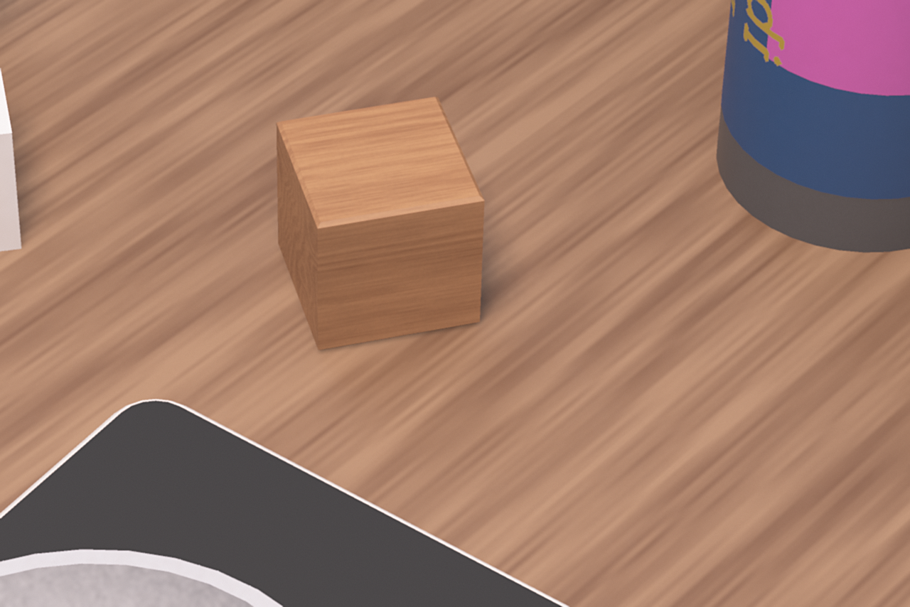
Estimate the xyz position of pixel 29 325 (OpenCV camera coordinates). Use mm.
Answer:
(-88, 5, 687)

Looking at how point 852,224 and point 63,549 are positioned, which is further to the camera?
point 852,224

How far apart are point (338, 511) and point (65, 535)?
52mm

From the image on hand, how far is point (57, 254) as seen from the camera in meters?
0.704

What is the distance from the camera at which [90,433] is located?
26.15 inches

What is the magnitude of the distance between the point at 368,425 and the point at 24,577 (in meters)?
0.156

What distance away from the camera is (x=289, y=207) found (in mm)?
687

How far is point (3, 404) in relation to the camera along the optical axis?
67.0cm

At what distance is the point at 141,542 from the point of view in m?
0.631

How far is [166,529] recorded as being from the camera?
63.3 centimetres

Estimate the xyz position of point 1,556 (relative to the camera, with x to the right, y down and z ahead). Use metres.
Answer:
(-0.086, 0.048, 0.627)

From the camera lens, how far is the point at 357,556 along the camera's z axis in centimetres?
62.9

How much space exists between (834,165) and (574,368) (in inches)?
2.80

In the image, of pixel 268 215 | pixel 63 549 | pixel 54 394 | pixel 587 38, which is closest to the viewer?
pixel 63 549

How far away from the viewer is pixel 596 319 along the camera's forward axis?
69.3 cm

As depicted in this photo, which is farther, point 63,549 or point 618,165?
point 618,165

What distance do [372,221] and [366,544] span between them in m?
0.070
